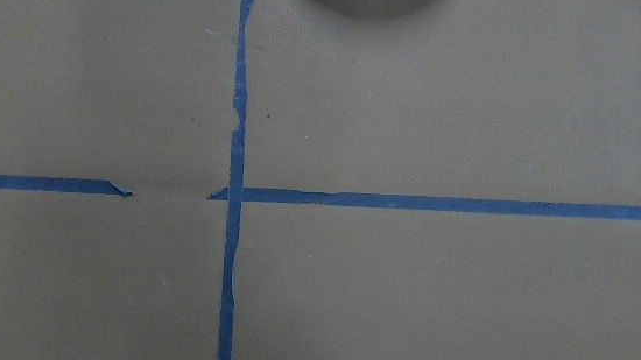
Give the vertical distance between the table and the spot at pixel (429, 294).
0.000 m
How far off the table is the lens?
0.389 m
